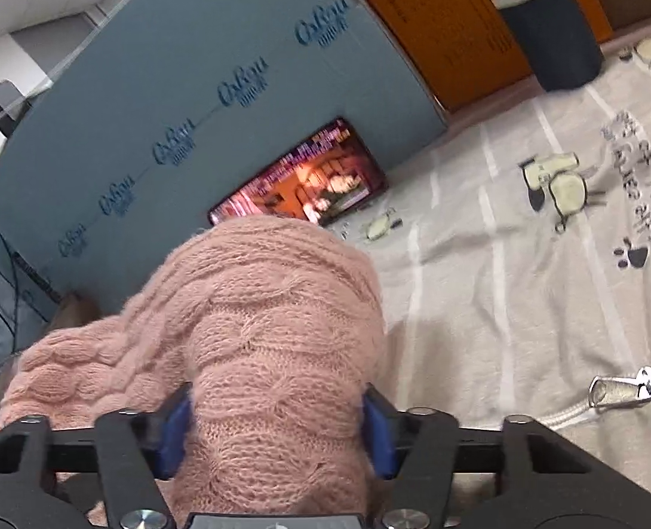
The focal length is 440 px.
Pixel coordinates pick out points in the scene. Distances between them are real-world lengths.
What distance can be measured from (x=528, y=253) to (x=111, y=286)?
1.397 feet

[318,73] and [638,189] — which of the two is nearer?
[638,189]

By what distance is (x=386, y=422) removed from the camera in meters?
0.096

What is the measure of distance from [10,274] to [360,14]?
0.528 metres

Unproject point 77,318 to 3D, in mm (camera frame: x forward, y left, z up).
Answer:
(412, 259, -55)

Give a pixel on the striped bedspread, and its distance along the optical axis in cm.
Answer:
[587,257], 15.1 cm

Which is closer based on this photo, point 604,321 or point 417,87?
point 604,321

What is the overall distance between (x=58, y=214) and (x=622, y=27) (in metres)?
0.597

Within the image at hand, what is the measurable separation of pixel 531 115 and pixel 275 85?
20.7cm

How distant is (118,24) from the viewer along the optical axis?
12.56 inches

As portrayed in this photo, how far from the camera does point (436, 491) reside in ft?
0.212

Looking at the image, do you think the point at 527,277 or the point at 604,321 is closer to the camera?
the point at 604,321

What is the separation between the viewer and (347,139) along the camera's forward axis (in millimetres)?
361

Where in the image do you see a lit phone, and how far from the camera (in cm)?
(300, 179), 37.4 cm

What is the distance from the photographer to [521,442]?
0.077 m

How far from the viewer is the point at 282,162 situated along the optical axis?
378 mm

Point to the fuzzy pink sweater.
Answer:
(264, 318)

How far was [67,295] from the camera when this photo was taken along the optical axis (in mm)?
458

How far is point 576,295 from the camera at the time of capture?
143 mm

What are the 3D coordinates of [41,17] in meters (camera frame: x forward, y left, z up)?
(2.828, 2.377, 2.202)
